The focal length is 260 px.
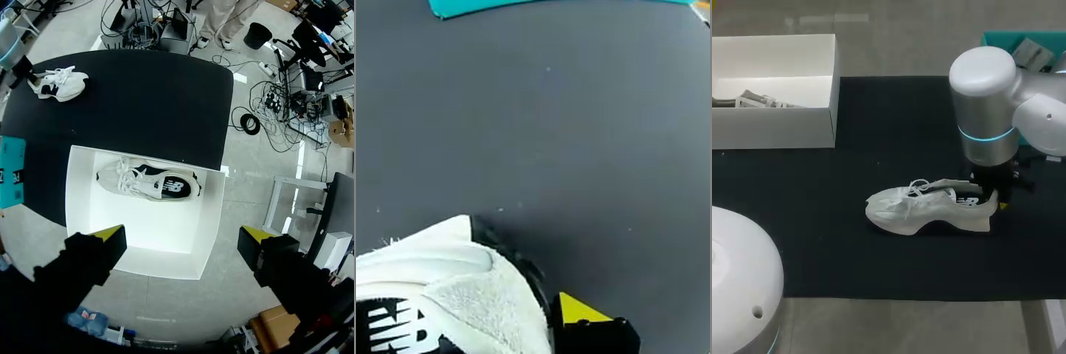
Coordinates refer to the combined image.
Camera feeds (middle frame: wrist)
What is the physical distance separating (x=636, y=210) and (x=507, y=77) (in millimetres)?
148

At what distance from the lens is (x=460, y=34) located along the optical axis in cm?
20.6

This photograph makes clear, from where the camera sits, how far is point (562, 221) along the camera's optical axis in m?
0.18

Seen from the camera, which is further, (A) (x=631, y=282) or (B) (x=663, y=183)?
(B) (x=663, y=183)

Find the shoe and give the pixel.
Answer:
(417,306)

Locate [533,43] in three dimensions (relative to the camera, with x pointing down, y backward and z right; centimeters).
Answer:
(-12.1, -21.6, -0.1)

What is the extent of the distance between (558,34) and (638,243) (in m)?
0.20

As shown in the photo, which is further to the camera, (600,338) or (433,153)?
(433,153)

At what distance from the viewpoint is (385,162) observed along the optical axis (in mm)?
168

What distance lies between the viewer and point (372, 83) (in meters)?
0.18

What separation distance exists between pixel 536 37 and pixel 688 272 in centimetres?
25.3

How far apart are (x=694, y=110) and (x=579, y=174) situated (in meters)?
0.16

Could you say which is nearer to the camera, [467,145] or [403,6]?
[467,145]

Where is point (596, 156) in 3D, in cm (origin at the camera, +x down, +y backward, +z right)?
(-1.7, -19.8, 4.9)

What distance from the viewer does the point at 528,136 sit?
0.628ft

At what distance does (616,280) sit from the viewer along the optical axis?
0.579ft

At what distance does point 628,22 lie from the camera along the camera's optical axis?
0.827 ft

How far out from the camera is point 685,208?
0.20m
